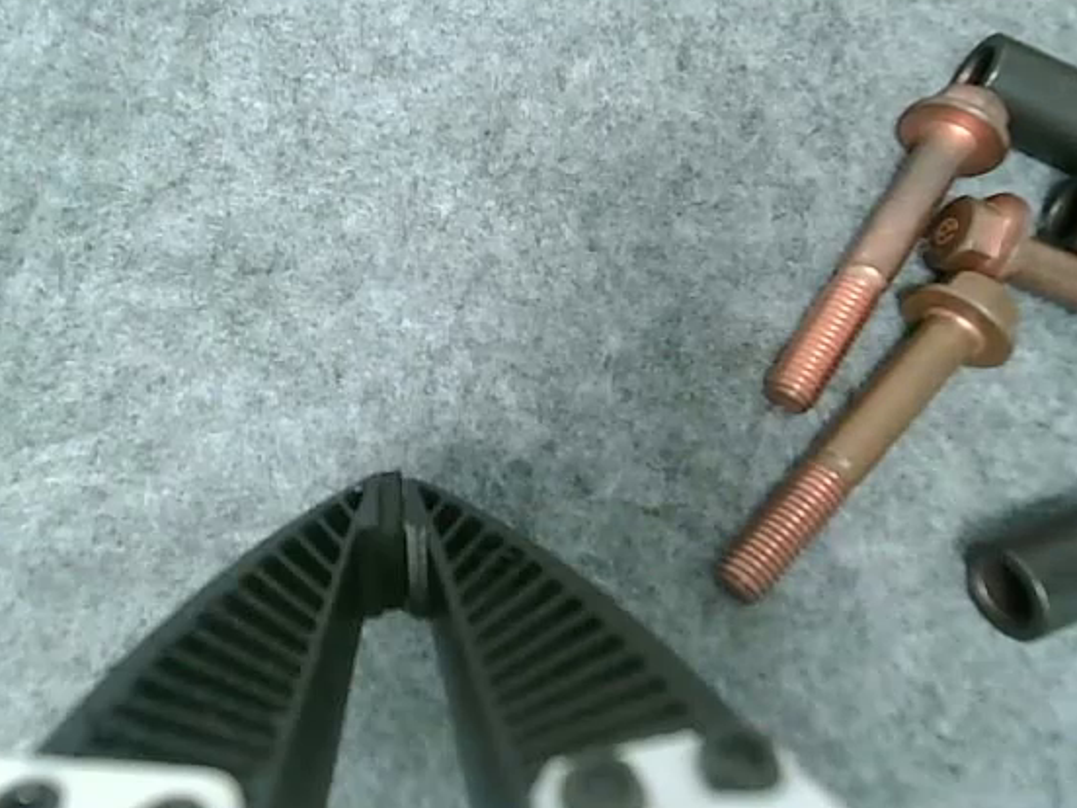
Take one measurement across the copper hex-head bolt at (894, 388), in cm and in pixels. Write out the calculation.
True size: about 7.0 cm
Edge pixels: (732, 546), (1001, 285)
Size in the image = sqrt((1001 - 732)^2 + (546 - 285)^2) = 375 px
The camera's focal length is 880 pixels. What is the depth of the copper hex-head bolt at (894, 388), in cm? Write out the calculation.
Depth = focal length * true size / size in the image = 880 * 7.0 / 375 = 16.4 cm
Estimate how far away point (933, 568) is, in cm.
16.3
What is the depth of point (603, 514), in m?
0.16
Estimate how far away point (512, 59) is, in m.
0.18
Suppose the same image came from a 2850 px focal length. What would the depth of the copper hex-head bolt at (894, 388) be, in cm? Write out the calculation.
Depth = focal length * true size / size in the image = 2850 * 7.0 / 375 = 53.2 cm
